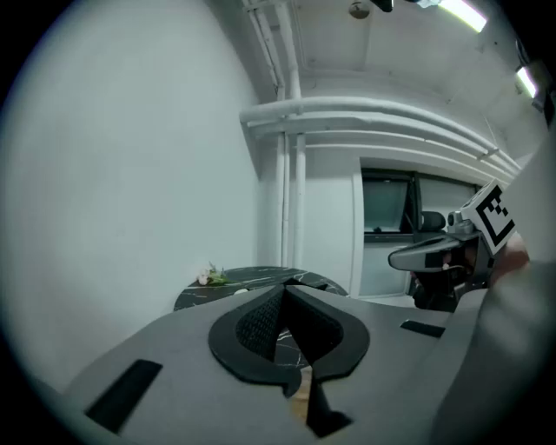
What depth does the camera see point 381,256 at? No need to be exact. Tell me briefly. The distance between the lens and point 381,256 is 1.4 m.
How far away from the viewer does point 197,170 sit? No need to be exact. Tell me briefly. The distance from the camera to point 197,170 is 0.6 m.
Guess how far point 385,284 is from the lens. No need to be exact. Tell me briefly. Point 385,284 lies at roughly 1.3 m from the camera.
Is point 329,170 at less than 0.88 m from the camera? no
Which one is more distant from the lens: point 248,261 or point 221,222? Tell me briefly. Of the two, point 248,261 and point 221,222, the farther is point 248,261.
